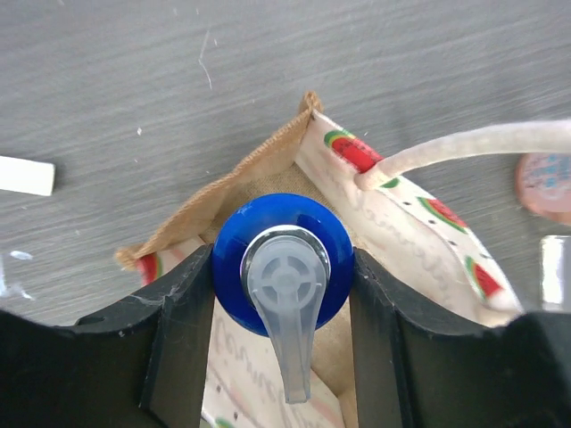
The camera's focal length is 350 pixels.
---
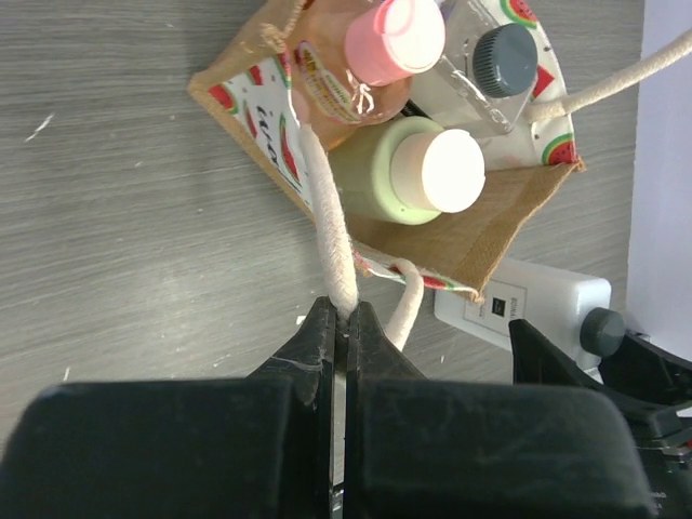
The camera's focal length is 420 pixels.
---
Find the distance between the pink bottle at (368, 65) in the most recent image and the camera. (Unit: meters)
Approximately 0.19 metres
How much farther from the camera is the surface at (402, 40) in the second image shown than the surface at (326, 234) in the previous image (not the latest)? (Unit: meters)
0.05 metres
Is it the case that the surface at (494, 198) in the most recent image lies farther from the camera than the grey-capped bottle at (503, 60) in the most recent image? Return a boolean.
True
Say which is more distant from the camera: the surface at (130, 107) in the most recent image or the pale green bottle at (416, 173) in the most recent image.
The surface at (130, 107) in the most recent image
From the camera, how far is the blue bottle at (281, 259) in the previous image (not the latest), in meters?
Approximately 0.11 metres
